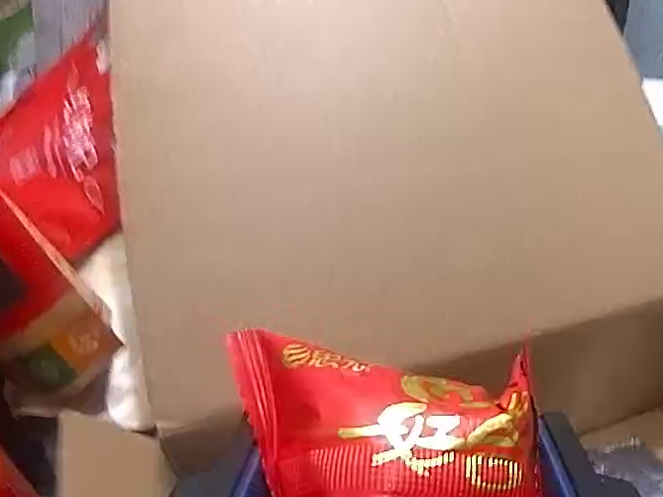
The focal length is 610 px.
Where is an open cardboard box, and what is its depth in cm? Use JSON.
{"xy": [372, 149], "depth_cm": 22.0}
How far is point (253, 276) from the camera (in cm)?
20.0
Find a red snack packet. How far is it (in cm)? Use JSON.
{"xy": [396, 435], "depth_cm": 9.5}
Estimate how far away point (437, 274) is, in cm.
21.2
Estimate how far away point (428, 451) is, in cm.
9.3
